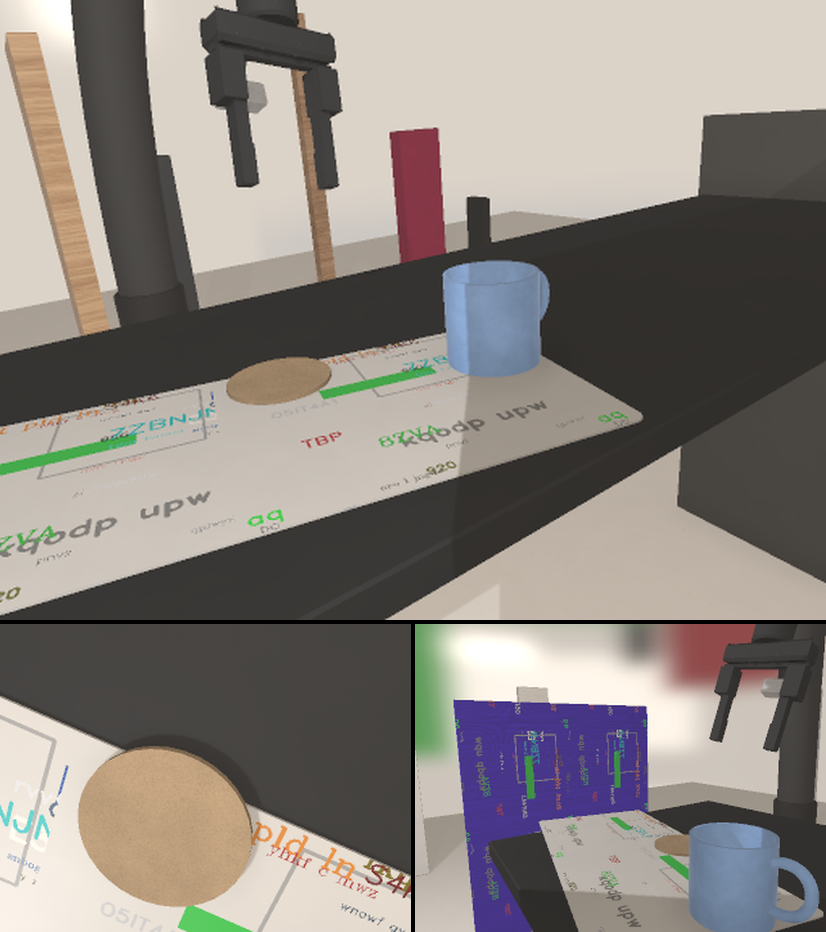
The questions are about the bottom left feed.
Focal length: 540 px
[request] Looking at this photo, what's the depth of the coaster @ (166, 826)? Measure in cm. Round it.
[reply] 28 cm.
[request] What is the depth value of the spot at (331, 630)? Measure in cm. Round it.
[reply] 22 cm.
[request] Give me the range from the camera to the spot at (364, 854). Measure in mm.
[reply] 265 mm.
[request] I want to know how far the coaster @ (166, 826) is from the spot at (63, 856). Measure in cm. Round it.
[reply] 7 cm.
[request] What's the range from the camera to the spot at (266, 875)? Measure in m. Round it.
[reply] 0.28 m.
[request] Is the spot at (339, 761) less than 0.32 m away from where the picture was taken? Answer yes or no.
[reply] Yes.
